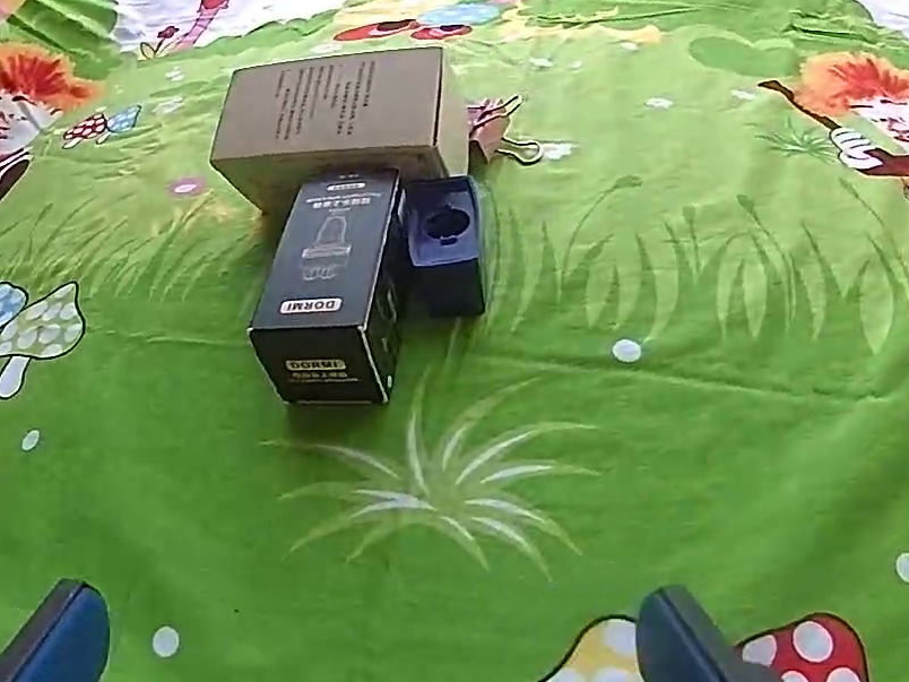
Please tell me the depth of the tan carton seen at (342, 123) as seen from the camera. Use inches. Round it.
Answer:
10 inches
please estimate depth for the small dark blue case
Use inches. Round it.
Answer:
9 inches
The small dark blue case: how wide, in inches? Round it.
Answer:
1 inch
How far does the black carton seen at (336, 287) lie from the point of view of this shot, in inches? Round it.
Answer:
9 inches
